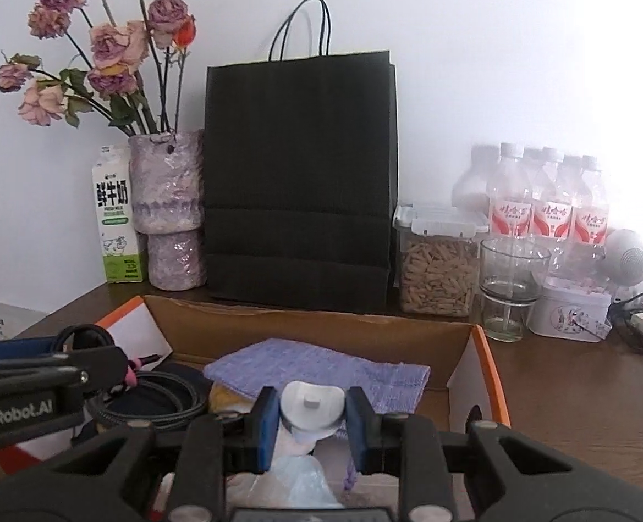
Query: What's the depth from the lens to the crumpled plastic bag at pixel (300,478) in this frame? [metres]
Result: 0.169 m
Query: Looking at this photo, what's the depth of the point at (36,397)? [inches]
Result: 3.7 in
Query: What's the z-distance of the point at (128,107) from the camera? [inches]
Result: 20.8 in
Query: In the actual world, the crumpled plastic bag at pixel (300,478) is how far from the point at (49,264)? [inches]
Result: 36.0 in
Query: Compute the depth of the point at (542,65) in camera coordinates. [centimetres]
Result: 47.6 cm
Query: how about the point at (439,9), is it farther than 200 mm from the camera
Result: yes
